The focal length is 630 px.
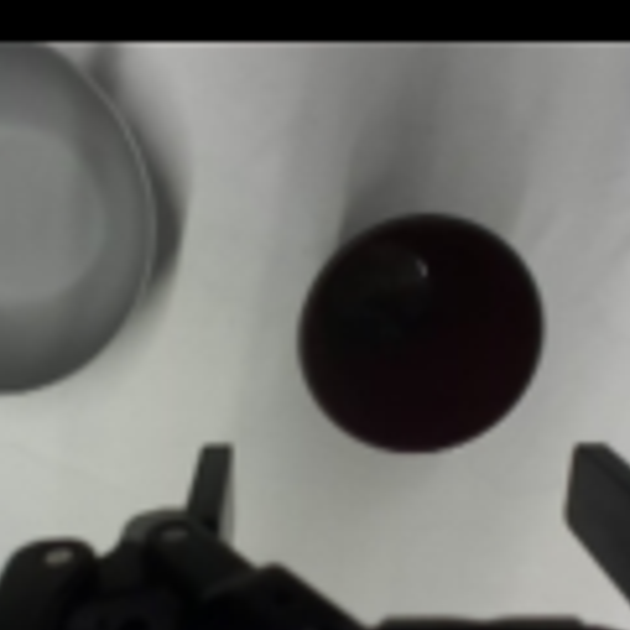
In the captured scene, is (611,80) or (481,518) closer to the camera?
(611,80)

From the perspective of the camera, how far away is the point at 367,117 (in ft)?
1.161

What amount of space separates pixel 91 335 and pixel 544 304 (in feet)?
0.842

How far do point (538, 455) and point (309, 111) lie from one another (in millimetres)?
244

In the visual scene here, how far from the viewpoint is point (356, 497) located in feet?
1.276

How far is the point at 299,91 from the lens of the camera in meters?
0.351

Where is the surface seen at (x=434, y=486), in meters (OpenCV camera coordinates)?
(0.075, 0.108, 0.388)

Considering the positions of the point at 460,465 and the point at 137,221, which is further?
the point at 460,465

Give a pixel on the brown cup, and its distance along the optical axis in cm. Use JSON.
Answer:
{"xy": [419, 335], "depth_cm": 35.4}

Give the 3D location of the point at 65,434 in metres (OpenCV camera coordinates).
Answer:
(-0.156, 0.075, 0.381)

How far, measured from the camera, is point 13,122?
347 mm

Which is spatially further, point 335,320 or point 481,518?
point 481,518

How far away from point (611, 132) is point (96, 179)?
0.282 m

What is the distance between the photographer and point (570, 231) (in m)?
0.365

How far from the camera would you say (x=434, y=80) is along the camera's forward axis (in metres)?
0.351

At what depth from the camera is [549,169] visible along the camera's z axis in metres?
0.360

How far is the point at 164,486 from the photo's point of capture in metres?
0.387

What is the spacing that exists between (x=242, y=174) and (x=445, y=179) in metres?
0.112
